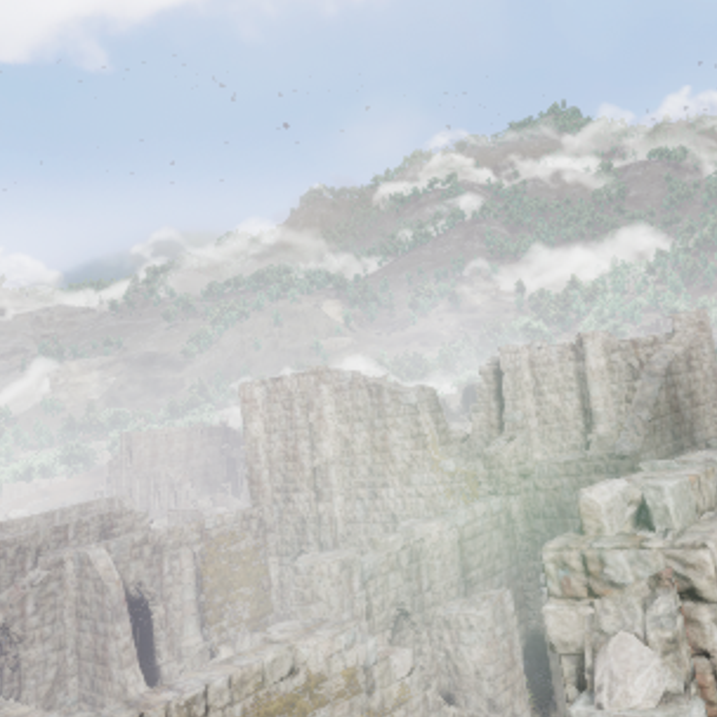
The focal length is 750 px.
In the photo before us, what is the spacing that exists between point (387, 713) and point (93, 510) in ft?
117

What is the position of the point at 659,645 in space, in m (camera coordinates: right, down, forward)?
(2.08, 1.91, 5.46)

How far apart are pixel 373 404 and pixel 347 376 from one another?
193 cm

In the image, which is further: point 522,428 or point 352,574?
point 522,428

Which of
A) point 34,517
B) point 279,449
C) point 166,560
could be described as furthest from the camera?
point 34,517

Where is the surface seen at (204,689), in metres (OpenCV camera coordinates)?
(-2.35, 5.08, 13.33)

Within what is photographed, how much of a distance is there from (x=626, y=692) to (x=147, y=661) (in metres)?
32.2

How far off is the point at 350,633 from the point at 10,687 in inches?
951

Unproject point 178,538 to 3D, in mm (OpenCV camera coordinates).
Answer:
(-7652, 7499, 35564)

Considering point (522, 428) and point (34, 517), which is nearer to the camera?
point (522, 428)

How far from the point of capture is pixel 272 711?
14120 millimetres

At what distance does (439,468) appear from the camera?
1258 inches

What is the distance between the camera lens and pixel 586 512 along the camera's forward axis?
6.23 m

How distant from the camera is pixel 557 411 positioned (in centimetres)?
3851

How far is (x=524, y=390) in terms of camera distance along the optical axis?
39406 mm

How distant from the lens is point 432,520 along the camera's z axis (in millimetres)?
26183

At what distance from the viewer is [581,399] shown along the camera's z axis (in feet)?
123

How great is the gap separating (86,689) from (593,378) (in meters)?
24.4

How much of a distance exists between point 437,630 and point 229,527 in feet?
48.9

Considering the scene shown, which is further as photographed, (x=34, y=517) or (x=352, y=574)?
(x=34, y=517)

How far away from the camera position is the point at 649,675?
17.7ft

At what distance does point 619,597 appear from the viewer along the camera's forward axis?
578 cm

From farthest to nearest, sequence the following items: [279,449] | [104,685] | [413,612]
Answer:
[279,449] > [104,685] > [413,612]
